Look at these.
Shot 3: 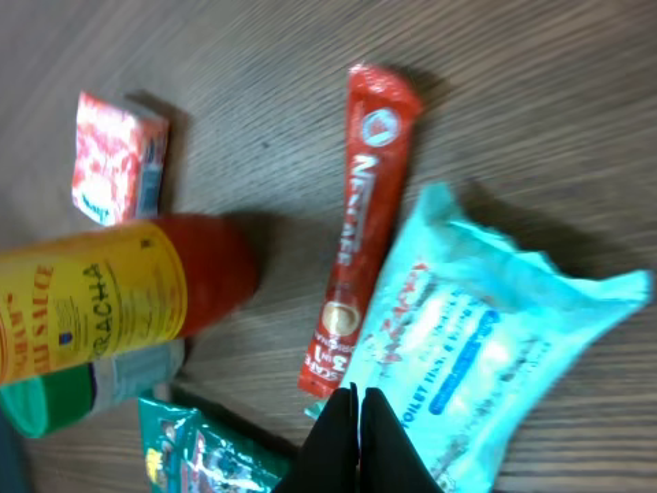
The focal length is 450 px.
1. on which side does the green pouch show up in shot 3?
Left.
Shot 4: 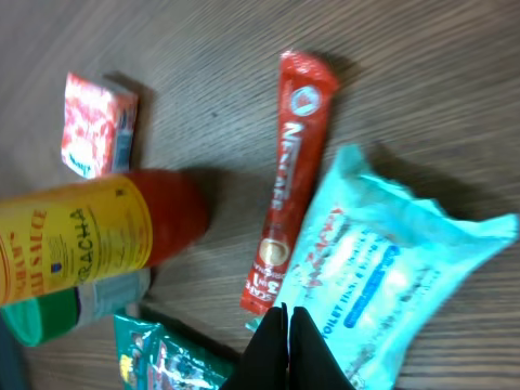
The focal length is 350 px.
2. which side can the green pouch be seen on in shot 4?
Left.
